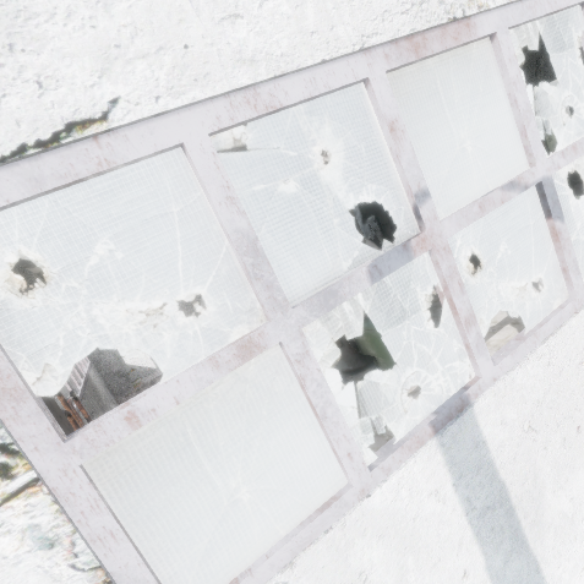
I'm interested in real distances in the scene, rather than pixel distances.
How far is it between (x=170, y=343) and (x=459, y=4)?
61.0 ft

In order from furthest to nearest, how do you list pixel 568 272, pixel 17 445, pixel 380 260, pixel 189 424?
pixel 189 424, pixel 568 272, pixel 380 260, pixel 17 445

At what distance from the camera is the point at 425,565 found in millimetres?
2590

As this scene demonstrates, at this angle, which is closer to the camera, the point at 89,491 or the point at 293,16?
the point at 89,491

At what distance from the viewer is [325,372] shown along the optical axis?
11441 millimetres

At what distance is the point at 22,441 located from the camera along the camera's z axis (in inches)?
66.2

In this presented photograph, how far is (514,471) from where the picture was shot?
9.87 feet

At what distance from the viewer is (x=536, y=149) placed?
130 inches

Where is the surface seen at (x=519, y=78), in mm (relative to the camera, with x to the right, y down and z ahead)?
(1778, -1652, 3223)

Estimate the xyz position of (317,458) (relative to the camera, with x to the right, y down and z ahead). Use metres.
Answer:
(0.50, 3.32, 7.57)

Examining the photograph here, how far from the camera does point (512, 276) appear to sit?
39.8 feet

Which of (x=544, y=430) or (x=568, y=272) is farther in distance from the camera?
(x=568, y=272)

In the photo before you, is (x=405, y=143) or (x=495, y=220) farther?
(x=495, y=220)

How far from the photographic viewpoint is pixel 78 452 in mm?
1773

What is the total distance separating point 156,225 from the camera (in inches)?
739

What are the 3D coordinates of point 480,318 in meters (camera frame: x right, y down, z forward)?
(4.91, 0.74, 10.30)

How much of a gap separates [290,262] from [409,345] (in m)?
3.43

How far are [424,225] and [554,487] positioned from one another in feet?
8.18

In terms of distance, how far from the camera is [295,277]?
9.56 meters

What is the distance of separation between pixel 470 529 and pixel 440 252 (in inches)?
80.1

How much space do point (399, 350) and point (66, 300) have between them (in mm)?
15332

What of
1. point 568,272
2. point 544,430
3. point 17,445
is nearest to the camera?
point 17,445

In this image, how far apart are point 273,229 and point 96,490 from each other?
2077 centimetres
